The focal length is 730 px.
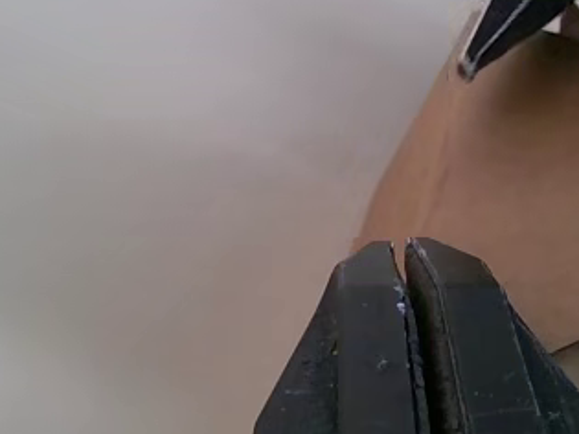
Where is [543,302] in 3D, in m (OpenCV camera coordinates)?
(0.036, 0.012, 0.101)

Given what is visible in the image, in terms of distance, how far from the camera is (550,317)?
9.9 cm

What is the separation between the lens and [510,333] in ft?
0.229

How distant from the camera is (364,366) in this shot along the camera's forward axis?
0.066 m

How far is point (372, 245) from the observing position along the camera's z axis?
93mm

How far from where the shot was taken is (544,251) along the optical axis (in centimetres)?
10.5

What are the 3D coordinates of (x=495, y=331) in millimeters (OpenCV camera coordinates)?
(20, 11, 70)

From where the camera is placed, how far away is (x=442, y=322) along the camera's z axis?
71 mm

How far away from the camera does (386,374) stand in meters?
0.065

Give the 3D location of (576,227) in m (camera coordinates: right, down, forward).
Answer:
(0.043, 0.002, 0.108)

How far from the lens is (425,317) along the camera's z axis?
0.247ft

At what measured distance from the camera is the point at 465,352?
6.7 cm
